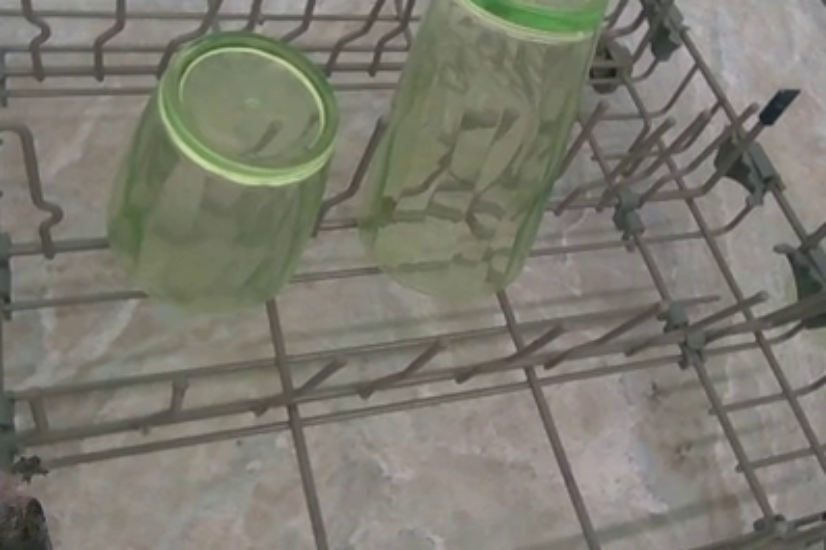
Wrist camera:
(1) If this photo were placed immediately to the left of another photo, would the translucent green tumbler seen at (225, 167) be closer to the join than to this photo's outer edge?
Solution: no
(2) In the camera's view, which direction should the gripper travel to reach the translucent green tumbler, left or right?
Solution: left
